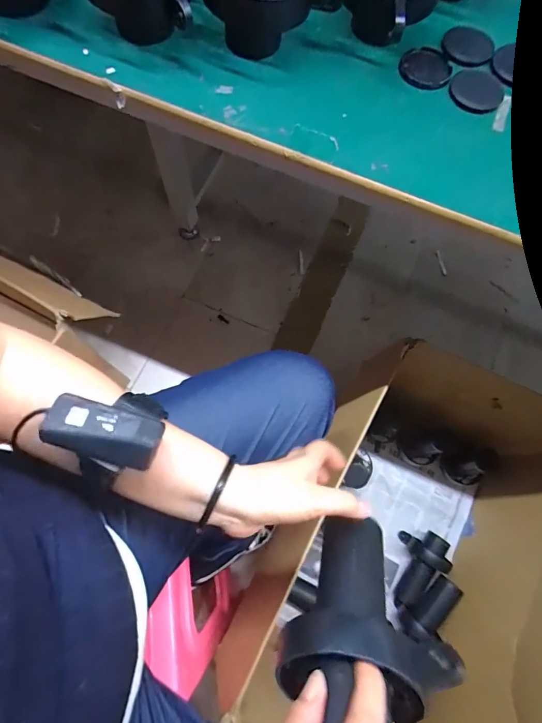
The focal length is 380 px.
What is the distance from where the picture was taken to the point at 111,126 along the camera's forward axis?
1.10 metres

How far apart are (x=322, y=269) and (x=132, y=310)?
0.59 meters

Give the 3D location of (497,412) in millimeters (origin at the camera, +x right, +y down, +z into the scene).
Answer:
(454, 102, 758)

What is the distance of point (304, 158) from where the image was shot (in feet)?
1.12

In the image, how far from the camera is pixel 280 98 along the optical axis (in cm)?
35.6

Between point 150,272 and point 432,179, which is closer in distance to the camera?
point 432,179

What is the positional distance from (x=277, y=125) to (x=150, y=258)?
910 millimetres

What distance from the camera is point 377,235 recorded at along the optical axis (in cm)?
122.2

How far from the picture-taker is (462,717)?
663 mm

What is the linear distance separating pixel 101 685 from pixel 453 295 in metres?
1.27

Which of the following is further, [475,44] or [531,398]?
[531,398]

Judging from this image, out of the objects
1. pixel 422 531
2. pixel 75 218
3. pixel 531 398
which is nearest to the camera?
pixel 531 398

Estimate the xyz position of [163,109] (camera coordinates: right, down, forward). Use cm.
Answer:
(-9.9, -23.2, 34.9)

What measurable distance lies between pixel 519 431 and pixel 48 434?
2.742ft

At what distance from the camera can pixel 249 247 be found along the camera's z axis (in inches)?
45.05

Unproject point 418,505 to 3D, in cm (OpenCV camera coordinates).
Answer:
(37.6, 36.5, 96.5)

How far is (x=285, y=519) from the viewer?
28.2 centimetres

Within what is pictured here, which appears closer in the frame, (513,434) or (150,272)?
(513,434)

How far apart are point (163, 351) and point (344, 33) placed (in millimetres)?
836

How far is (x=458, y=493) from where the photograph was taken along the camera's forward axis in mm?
968

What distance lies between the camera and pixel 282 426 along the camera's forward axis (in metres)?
0.44

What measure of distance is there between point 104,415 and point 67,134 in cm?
125.0

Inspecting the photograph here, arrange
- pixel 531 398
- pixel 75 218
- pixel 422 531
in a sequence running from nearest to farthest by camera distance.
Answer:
1. pixel 531 398
2. pixel 422 531
3. pixel 75 218
